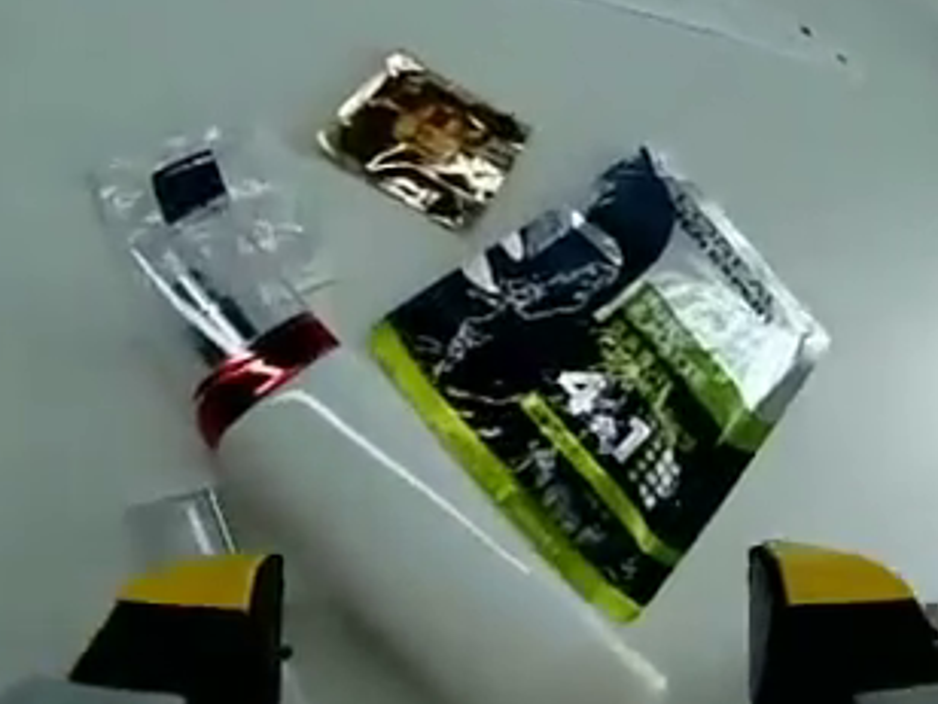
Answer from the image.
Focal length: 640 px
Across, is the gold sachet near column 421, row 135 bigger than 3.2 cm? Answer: yes
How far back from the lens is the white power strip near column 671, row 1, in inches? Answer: 13.8 in
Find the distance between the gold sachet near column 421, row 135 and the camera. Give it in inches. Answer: 8.9 in
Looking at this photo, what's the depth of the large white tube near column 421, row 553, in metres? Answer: 0.124 m
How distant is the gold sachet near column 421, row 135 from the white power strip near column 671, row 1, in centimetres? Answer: 20.6 cm
